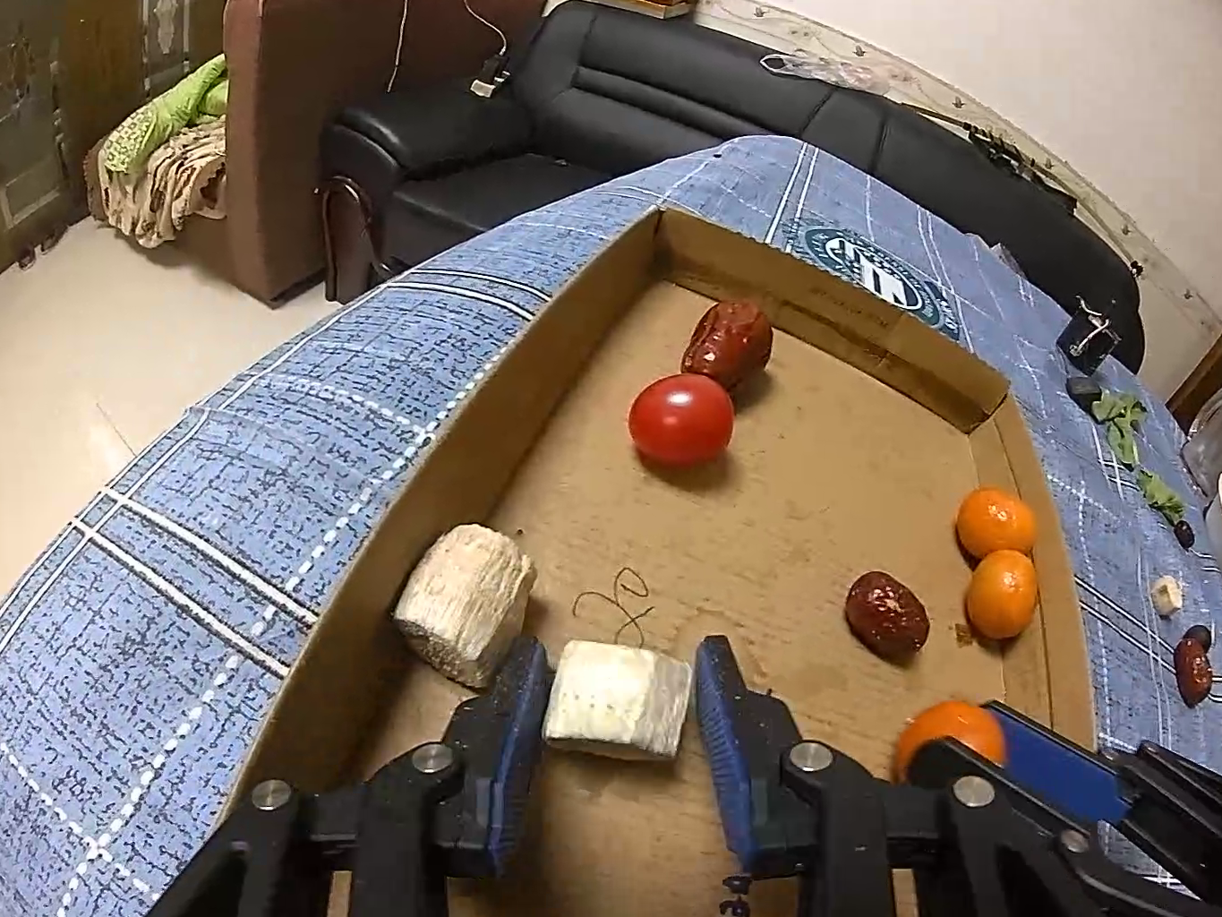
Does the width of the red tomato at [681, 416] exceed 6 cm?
no

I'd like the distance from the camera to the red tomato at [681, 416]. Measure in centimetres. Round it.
approximately 16 cm

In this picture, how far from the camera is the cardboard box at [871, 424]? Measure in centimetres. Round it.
approximately 23 cm

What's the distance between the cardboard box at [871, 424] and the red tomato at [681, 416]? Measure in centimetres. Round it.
approximately 12 cm

